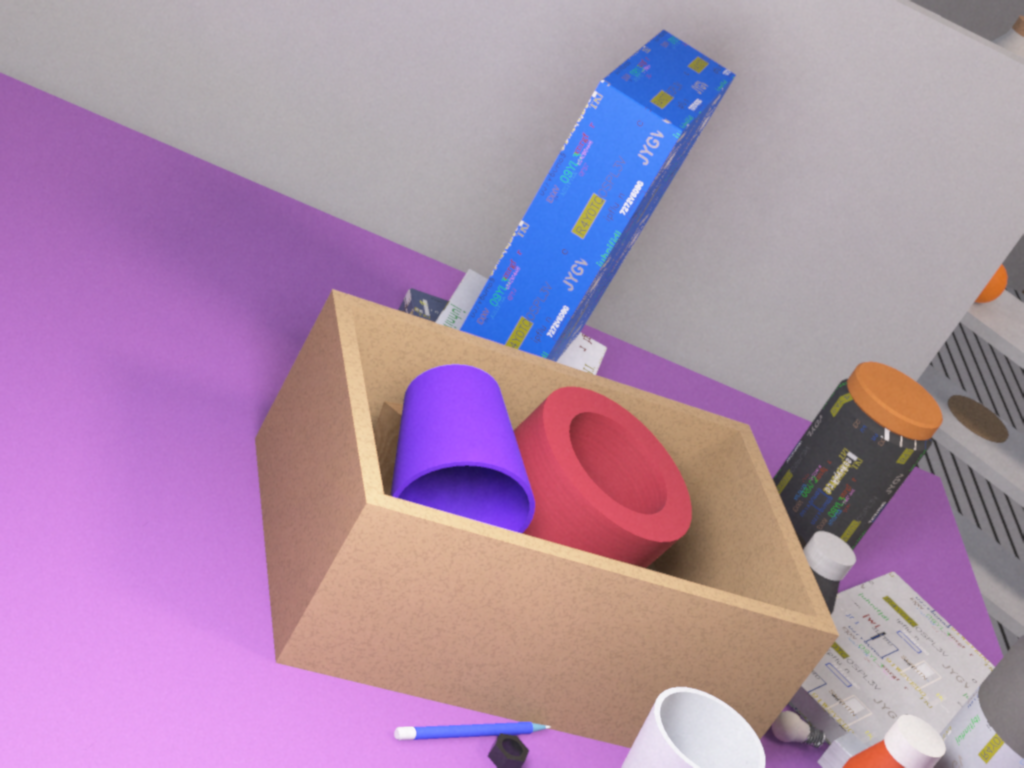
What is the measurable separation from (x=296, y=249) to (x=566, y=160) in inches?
11.73

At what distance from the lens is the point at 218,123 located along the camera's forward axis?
1625 mm

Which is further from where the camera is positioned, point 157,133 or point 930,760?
point 157,133

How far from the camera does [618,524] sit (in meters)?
1.101

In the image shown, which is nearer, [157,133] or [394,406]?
[394,406]

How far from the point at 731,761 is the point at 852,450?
1.183 ft

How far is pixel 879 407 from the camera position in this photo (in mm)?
1340

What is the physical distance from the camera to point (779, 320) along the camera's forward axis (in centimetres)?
173.7

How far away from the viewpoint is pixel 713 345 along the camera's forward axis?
1750mm

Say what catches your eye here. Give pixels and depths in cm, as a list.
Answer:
- box (598,197): 120.4 cm
- pen (466,730): 107.1 cm

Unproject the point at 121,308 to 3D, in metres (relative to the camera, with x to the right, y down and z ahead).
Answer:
(-0.254, -0.049, 1.254)

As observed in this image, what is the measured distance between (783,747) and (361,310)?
38.2 centimetres

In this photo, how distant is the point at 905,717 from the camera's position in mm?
1046

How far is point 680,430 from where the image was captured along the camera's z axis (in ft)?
4.091

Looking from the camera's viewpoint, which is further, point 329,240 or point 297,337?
point 329,240

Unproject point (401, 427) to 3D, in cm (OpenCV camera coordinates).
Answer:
(-6.2, 2.5, 109.0)

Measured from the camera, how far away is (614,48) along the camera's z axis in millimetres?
1594

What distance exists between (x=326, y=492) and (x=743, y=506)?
30.1 cm
